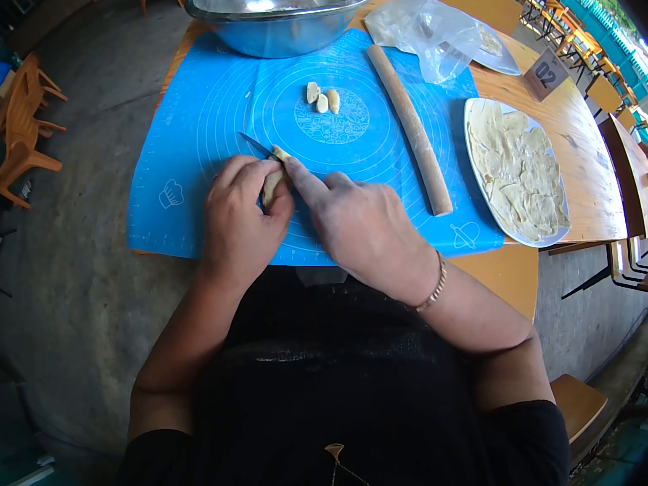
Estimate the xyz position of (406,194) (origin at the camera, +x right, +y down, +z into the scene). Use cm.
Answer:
(9.5, -5.6, 28.6)

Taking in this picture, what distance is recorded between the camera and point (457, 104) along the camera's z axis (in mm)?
319

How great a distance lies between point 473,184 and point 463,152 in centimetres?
4.8

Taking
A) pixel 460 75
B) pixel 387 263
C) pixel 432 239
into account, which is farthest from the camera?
pixel 460 75

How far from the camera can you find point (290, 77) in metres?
0.302

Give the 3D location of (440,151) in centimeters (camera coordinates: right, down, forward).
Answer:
(15.6, -12.0, 30.3)

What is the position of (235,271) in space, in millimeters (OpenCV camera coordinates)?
(-78, 25, 219)

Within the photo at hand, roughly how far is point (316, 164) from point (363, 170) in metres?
0.054

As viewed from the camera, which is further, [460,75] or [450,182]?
[460,75]

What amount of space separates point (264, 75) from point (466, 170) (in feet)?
0.999

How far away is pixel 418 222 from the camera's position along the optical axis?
0.936 feet

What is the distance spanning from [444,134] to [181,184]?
347 millimetres

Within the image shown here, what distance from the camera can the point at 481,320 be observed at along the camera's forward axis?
0.718 ft

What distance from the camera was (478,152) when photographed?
11.64 inches

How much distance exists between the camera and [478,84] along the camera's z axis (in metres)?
0.331

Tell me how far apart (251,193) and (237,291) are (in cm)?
9.2

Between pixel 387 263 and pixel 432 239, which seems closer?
pixel 387 263

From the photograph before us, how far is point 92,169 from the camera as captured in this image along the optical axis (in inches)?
42.21

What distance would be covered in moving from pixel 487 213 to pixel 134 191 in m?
0.463

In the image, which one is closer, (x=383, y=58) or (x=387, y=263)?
(x=387, y=263)

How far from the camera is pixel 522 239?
27.4 cm

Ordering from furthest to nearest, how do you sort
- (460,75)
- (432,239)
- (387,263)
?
(460,75) > (432,239) > (387,263)

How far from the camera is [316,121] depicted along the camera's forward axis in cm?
29.5
